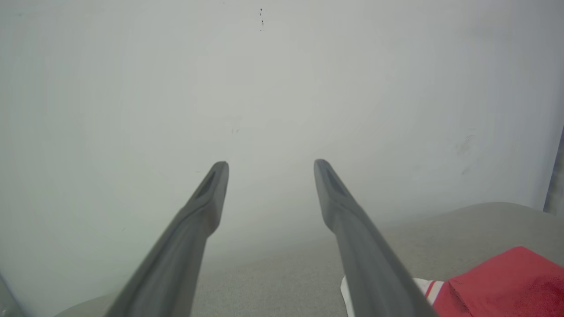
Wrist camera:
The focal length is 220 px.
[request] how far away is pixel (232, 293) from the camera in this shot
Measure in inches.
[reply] approximately 14.3 inches
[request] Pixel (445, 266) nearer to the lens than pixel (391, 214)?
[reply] yes
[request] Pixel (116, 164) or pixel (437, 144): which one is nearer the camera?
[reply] pixel (116, 164)
